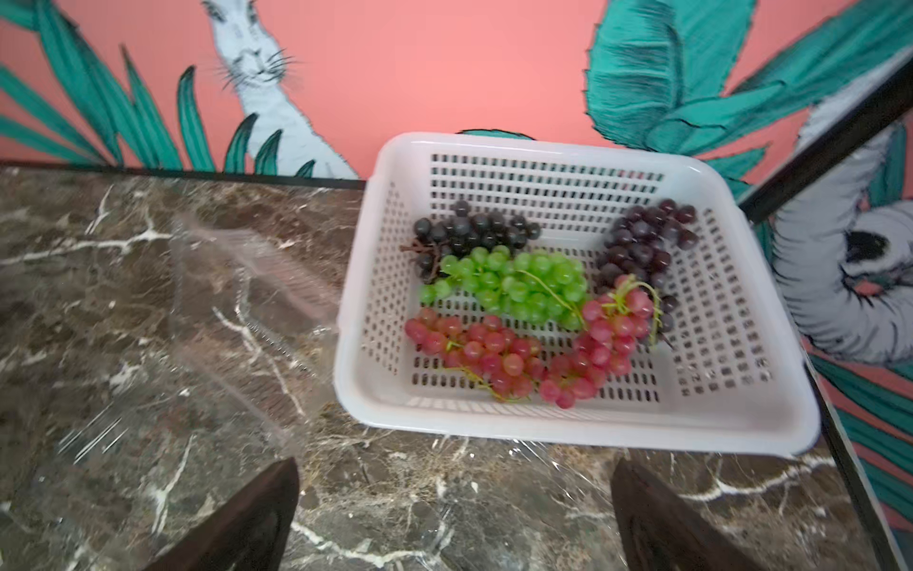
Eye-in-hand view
Question: How much does the wrist need to advance for the fingertips to be even with the white basket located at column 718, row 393?
[A] 5.2 cm [B] 27.9 cm [C] 16.0 cm [D] 9.1 cm
Answer: C

Question: What lateral offset do the fingertips have to make up to be aligned with the white basket?
[A] 23.8 cm left [B] 23.8 cm right
Answer: B

